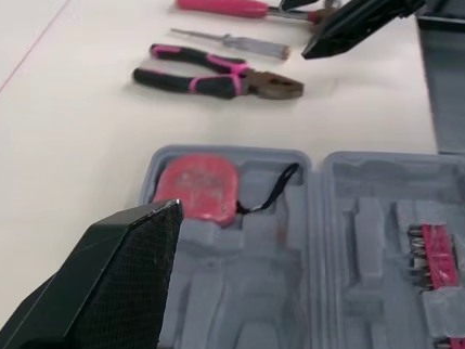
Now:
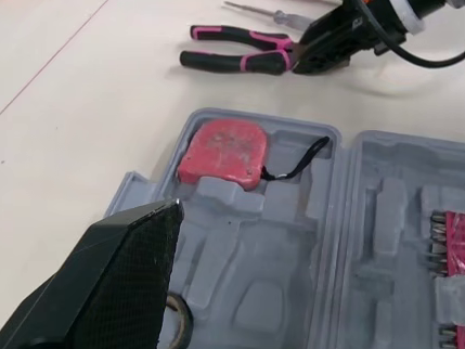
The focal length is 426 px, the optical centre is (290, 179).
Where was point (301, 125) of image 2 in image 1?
[269, 153]
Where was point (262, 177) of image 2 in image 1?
[238, 211]
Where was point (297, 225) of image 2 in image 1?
[280, 258]
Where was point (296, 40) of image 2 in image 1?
[252, 65]
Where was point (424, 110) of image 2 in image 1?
[384, 123]
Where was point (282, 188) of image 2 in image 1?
[258, 220]
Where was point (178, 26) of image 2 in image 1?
[123, 59]
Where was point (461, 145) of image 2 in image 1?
[425, 157]
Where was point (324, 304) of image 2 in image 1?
[321, 336]
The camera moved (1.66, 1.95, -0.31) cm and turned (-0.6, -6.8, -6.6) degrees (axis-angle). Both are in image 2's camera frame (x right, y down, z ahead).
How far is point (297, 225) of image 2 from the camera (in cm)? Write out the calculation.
Match in image 1: (280, 258)
Lens distortion: small
Corrected for the turn = (280, 258) rotated by (0.6, 6.8, 6.6) degrees = (322, 255)
Disparity in y = 255 − 225 = 30 px
Pixels from centre = 255 − 179 = 76 px
Depth = (focal length × move down − pixels from centre × move ahead) ÷ disparity = (426 × 1.95 − 76 × (-0.31)) ÷ 30 = (830.7 − (-23.56)) ÷ 30 = 854.26 ÷ 30 = 28.5 cm
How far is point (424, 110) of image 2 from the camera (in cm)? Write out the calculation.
Match in image 1: (384, 123)
Lens distortion: small
Corrected for the turn = (384, 123) rotated by (0.6, 6.8, 6.6) degrees = (445, 131)
Disparity in x = 445 − 424 = 21 px
Pixels from centre = 445 − 290 = 155 px
Depth = (focal length × move right − pixels from centre × move ahead) ÷ disparity = (426 × 1.66 − 155 × (-0.31)) ÷ 21 = (707.16 − (-48.05)) ÷ 21 = 755.21 ÷ 21 = 36.0 cm
